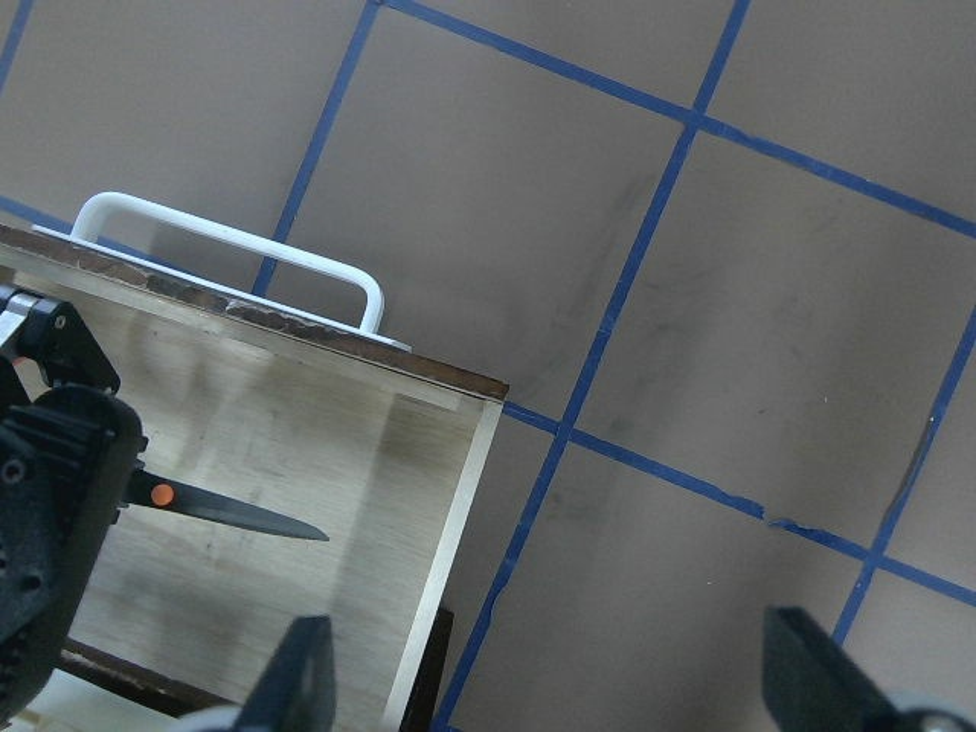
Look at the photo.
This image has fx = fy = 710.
The hand-frame displacement from the fingertips to the white loop handle is 21.8 centimetres left, 12.2 centimetres up and 22.2 centimetres forward.
